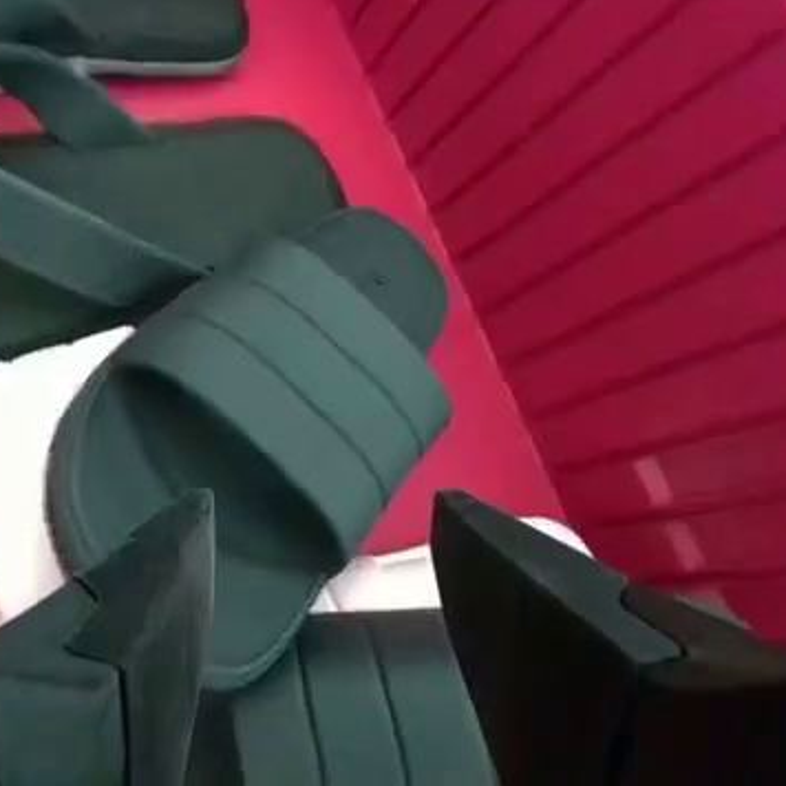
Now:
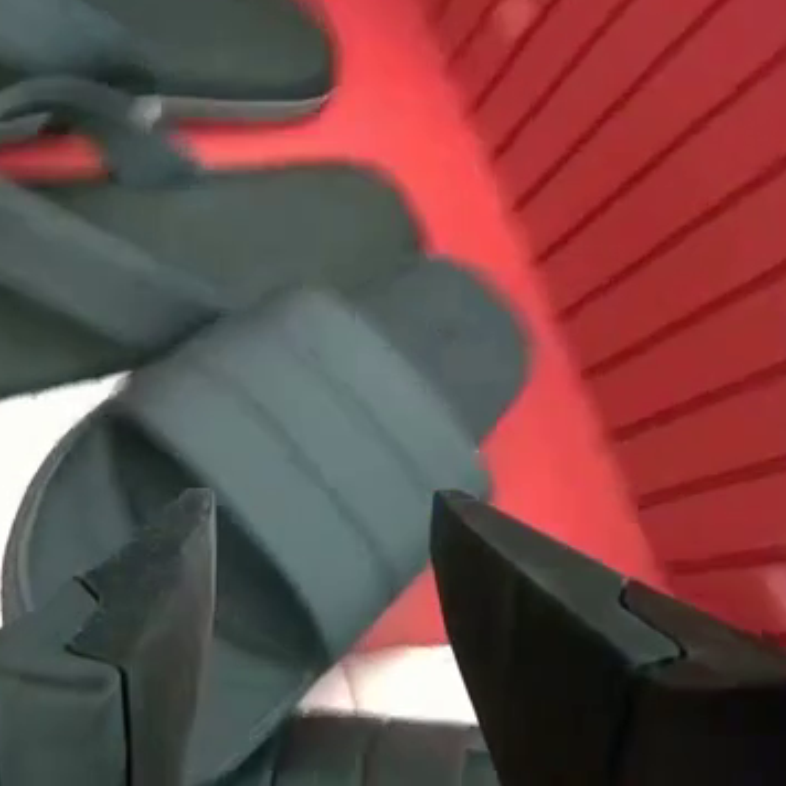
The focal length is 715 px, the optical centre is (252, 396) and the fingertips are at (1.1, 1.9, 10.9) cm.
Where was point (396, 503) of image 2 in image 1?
[380, 428]
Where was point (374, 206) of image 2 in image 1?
[295, 164]
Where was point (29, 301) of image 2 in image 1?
out of view
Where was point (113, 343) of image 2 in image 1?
[85, 303]
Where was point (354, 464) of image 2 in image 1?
[343, 398]
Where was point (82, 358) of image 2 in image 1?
[57, 320]
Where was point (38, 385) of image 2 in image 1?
[13, 350]
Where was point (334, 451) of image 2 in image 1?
[327, 388]
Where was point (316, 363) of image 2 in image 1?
[300, 307]
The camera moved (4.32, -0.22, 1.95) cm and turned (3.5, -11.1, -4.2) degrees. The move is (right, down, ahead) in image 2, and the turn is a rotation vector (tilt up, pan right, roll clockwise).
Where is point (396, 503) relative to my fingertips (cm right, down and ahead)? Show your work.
Same point in image 1: (380, 428)
Lens distortion: small
Without the rotation = (380, 428) rotated by (-3.5, 11.1, 4.2) degrees = (526, 490)
Shift in x = 526 - 396 = 130 px
Pixels from centre = 526 - 252 = 274 px
Depth = (focal length · move right - pixels from centre · move ahead) / shift = (715 · 4.32 - 274 · 1.95) / 130 = (3088.8 - 534.3) / 130 = 2554.5 / 130 = 19.6 cm
Right of the camera = (x - centre x) · depth / focal length = (396 - 252) · 19.6 / 715 = 3.9 cm
Down from the camera = (y - centre y) · depth / focal length = (503 - 396) · 19.6 / 715 = 2.9 cm
Offset = (right, down, depth) - fingertips = (3.9, 2.9, 19.6) - (1.1, 1.9, 10.9) = (2.8, 1.0, 8.7) cm
Would the fingertips close on that exact spot? no
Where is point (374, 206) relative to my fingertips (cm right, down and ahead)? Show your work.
Same point in image 1: (295, 164)
Lens distortion: small
Without the rotation = (295, 164) rotated by (-3.5, 11.1, 4.2) degrees = (451, 214)
Shift in x = 451 - 374 = 77 px
Pixels from centre = 451 - 252 = 199 px
Depth = (focal length · move right - pixels from centre · move ahead) / shift = (715 · 4.32 - 199 · 1.95) / 77 = (3088.8 - 388.05) / 77 = 2700.75 / 77 = 35.1 cm
Right of the camera = (x - centre x) · depth / focal length = (374 - 252) · 35.1 / 715 = 6.0 cm
Down from the camera = (y - centre y) · depth / focal length = (206 - 396) · 35.1 / 715 = -9.3 cm
Offset = (right, down, depth) - fingertips = (6.0, -9.3, 35.1) - (1.1, 1.9, 10.9) = (4.9, -11.2, 24.2) cm
Would the fingertips close on that exact spot? no
